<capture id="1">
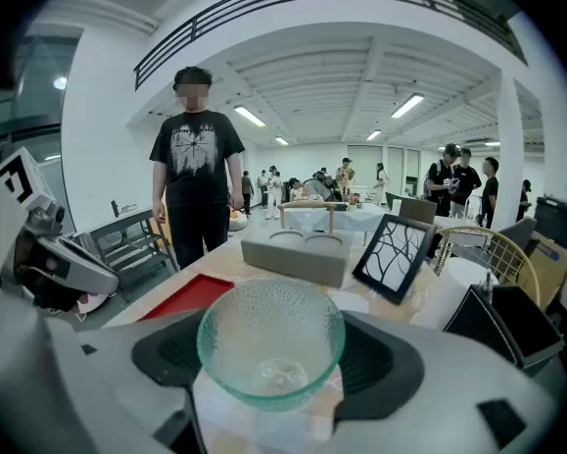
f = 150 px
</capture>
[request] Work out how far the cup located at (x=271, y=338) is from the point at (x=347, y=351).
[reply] Just about 2.1 inches.
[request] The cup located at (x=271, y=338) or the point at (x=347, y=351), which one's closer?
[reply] The nearer one is the point at (x=347, y=351).
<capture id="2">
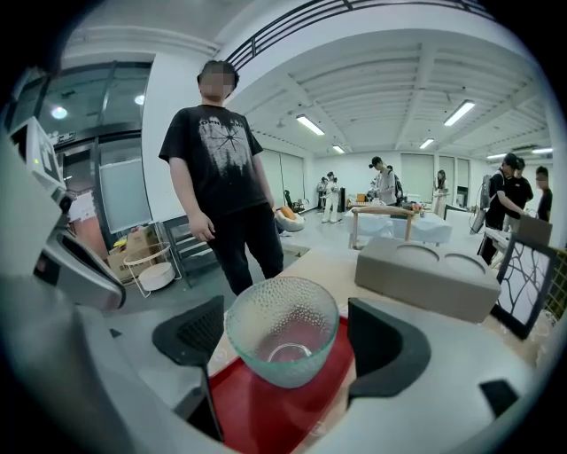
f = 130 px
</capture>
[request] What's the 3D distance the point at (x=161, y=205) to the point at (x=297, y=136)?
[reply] Best guess: 154.1 inches.
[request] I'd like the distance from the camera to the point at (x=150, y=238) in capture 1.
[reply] Roughly 51.4 inches.
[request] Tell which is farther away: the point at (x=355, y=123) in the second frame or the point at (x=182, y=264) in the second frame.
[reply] The point at (x=355, y=123) in the second frame sits farther back.
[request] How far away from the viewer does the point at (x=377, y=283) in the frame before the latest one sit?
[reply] The point at (x=377, y=283) in the frame before the latest one sits about 9.5 inches away.
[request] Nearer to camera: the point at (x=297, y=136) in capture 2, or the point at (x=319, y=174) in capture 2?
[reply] That's the point at (x=297, y=136) in capture 2.
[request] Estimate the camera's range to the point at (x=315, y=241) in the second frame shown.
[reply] Its depth is about 106.2 inches.
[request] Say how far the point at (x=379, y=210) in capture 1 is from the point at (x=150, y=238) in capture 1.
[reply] My estimate is 109.9 inches.
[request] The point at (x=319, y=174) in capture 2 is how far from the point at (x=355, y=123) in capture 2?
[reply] It's about 104.6 inches.
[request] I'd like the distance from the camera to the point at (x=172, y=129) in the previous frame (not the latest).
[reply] The point at (x=172, y=129) in the previous frame (not the latest) sits about 22.5 inches away.
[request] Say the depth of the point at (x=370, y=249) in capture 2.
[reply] I'd say 8.5 inches.
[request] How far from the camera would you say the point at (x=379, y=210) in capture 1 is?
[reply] That's 69.4 inches.
